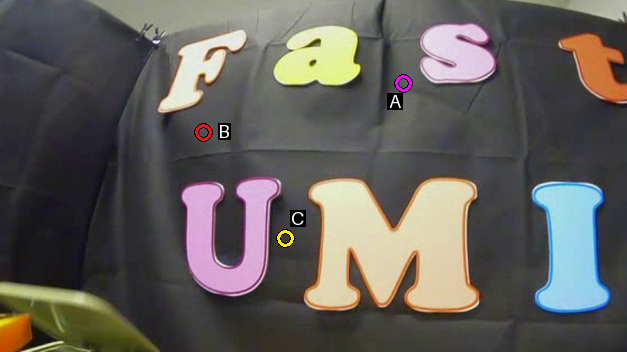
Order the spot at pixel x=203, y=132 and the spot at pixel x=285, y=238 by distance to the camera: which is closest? the spot at pixel x=285, y=238
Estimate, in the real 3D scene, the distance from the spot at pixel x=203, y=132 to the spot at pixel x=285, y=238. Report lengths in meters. about 0.436 m
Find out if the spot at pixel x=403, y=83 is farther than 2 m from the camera nope
